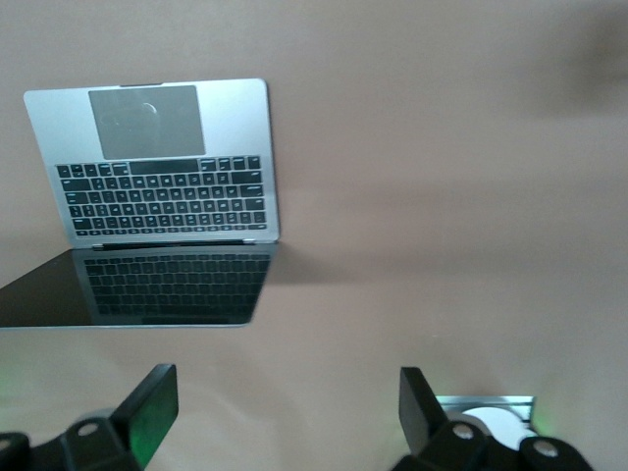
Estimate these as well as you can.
Tell me how far into the scene point (190, 280) sits, measured from the camera. Give it in inches. Number only.

17.2

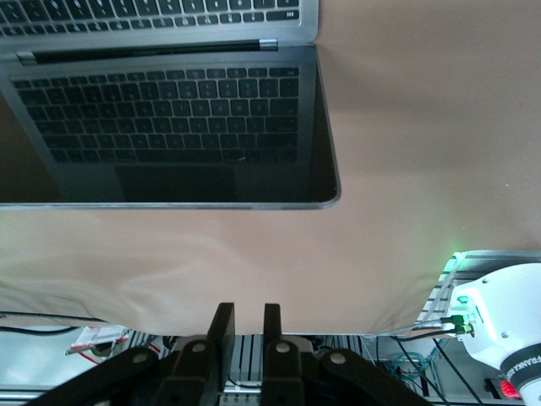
Tell me how far into the scene point (53, 87) sits, measured from the camera. Give it in inches. Number only.

10.1

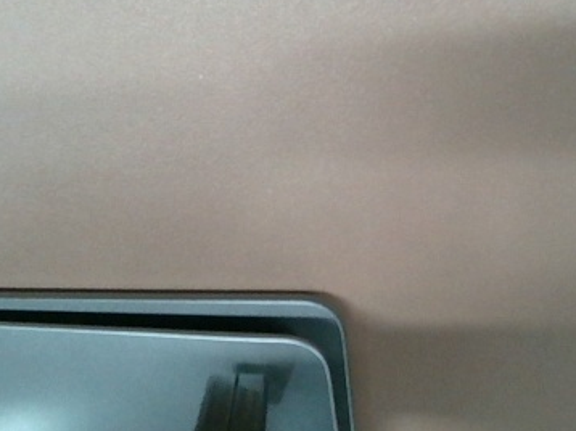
Tell me how far into the scene point (559, 372) sits, measured from the camera. Give it in inches. Number only.

6.8

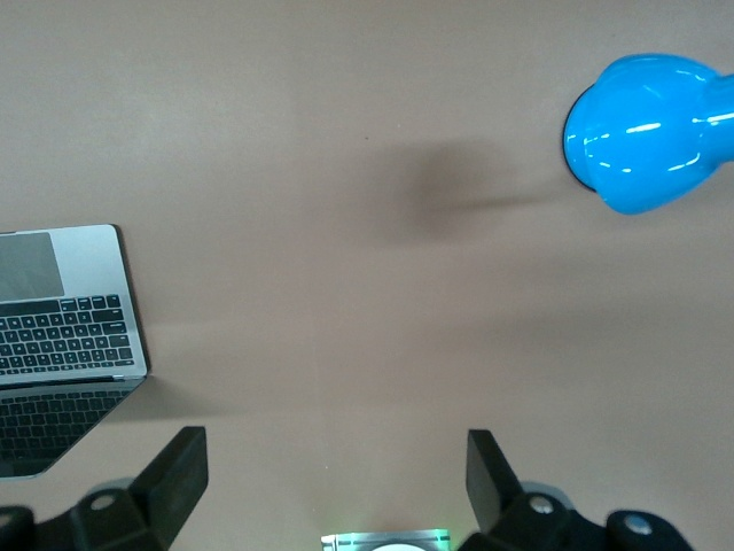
Tell me how far into the scene point (426, 299) sits, measured from the camera. Give it in inches. Number only.

23.4

